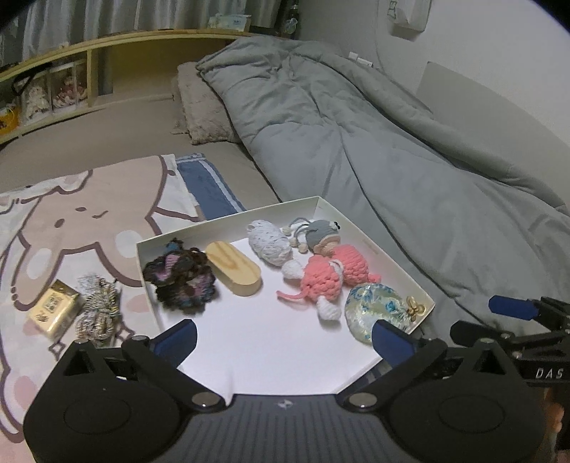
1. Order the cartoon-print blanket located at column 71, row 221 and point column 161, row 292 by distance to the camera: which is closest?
point column 161, row 292
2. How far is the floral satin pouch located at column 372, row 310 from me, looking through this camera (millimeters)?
approximately 324 millimeters
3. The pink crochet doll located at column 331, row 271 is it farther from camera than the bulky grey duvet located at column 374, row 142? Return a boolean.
false
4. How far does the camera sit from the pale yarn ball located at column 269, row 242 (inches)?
approximately 14.4 inches
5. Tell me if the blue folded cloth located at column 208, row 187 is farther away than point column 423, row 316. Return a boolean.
true
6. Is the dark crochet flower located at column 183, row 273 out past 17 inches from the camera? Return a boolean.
false
